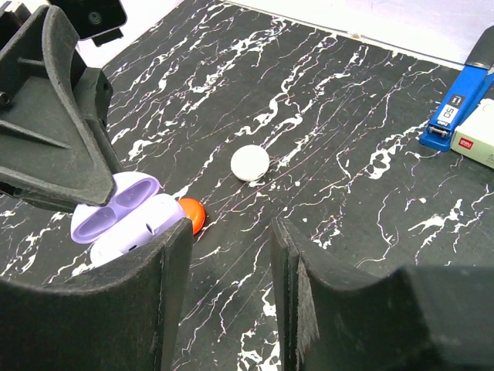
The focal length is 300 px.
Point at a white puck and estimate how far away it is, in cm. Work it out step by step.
Pixel: (250, 164)
Endpoints: (236, 177), (264, 149)
Size in pixels = √((264 − 236)² + (177 − 149)²) = 40 px
Real size ≈ 5.0 cm
Distance = focal length × real size / size in pixels = 300 × 5.0 / 40 = 37.5 cm
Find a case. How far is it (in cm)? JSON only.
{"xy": [123, 216], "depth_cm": 15.3}
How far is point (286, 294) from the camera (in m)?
0.100
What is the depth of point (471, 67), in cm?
33.3
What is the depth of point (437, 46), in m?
0.416
